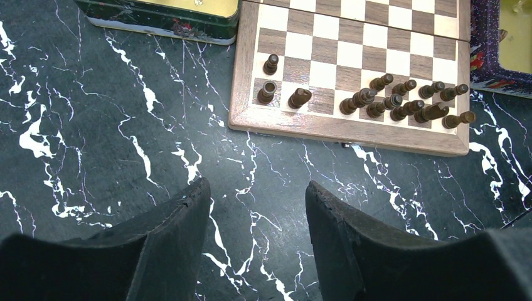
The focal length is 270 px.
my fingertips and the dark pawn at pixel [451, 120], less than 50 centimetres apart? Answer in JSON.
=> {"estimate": true}
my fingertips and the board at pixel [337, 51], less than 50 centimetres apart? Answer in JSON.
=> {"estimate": true}
